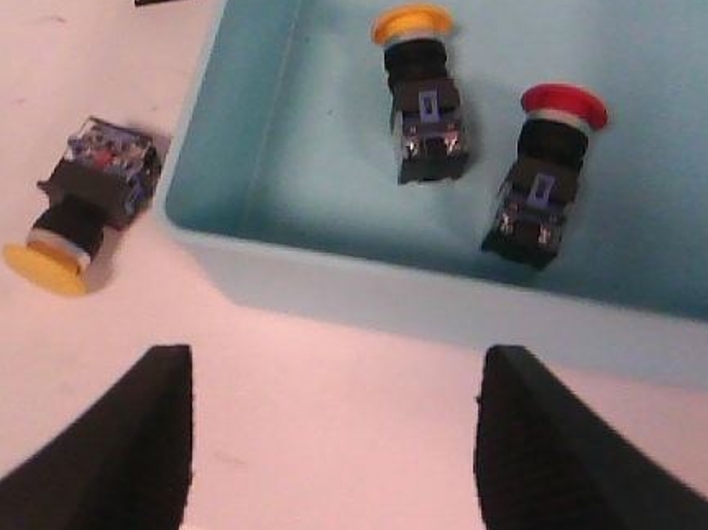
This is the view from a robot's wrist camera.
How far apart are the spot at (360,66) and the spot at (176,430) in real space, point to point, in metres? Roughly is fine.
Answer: I get 0.32 m.
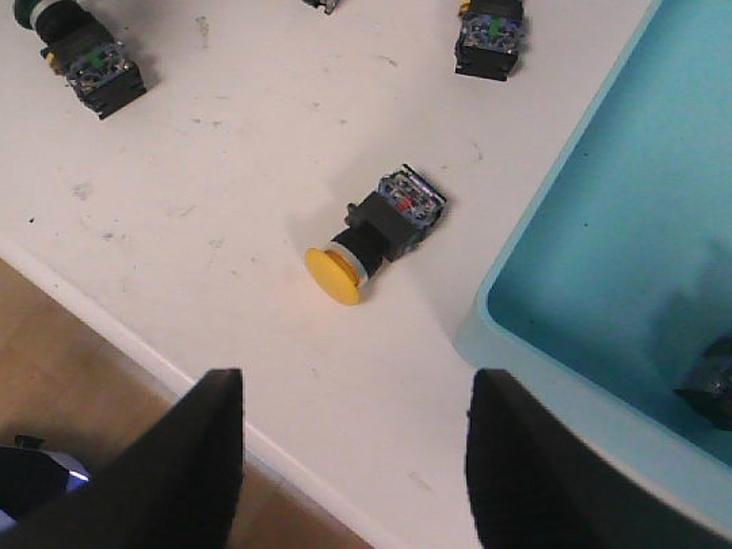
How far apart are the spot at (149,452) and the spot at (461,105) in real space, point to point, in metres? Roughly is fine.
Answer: I get 0.36 m.
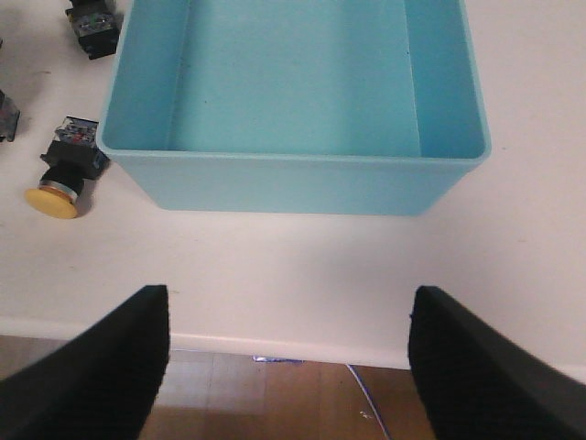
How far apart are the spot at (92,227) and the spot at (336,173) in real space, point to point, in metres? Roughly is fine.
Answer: I get 0.20 m.
